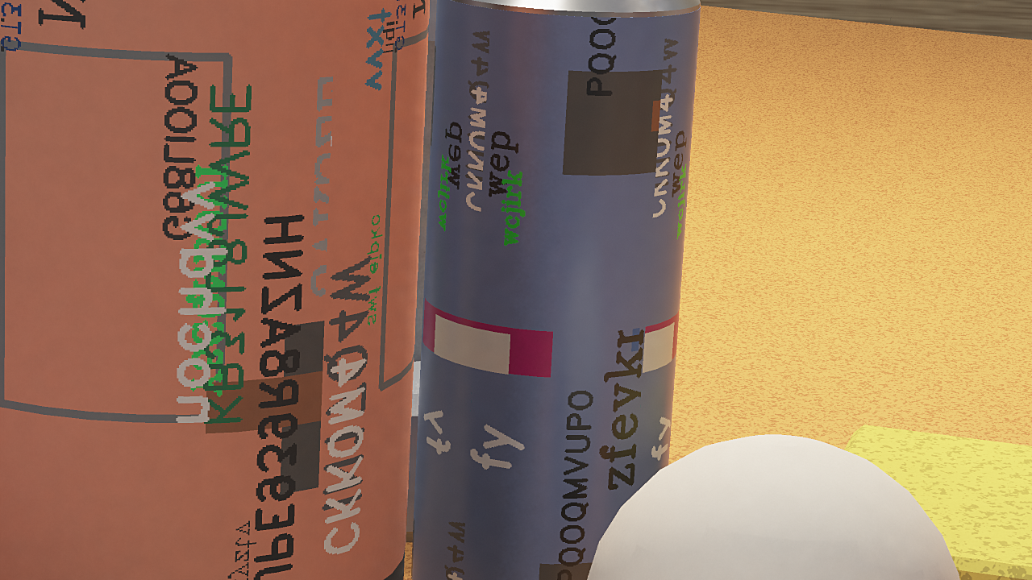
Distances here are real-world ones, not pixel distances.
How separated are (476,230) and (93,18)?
0.440ft

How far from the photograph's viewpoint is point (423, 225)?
1.884ft

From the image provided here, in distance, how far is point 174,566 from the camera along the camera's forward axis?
397 mm

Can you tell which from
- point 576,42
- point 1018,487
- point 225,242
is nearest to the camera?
point 225,242

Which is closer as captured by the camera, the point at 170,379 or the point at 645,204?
the point at 170,379

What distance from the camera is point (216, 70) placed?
380mm

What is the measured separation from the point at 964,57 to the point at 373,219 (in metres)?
1.024

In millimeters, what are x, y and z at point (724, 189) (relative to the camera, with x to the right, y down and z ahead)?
(82, -39, 984)

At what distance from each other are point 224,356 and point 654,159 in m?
0.130

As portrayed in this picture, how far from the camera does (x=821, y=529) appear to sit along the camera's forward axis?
1.339 ft

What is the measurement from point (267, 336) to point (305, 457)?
0.074 ft

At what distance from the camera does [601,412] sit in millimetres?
500

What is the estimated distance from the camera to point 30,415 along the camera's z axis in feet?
1.289

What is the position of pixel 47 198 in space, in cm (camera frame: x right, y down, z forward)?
(-7.2, -1.4, 38.4)

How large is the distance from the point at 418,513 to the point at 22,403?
145mm

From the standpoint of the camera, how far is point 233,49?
38.0 centimetres

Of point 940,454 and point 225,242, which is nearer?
point 225,242

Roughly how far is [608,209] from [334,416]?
10.3cm

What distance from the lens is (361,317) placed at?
406mm

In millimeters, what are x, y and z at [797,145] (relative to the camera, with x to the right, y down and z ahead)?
(123, -63, 1088)

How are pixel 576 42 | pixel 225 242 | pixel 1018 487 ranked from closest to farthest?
pixel 225 242
pixel 576 42
pixel 1018 487

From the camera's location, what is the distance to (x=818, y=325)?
0.781 metres
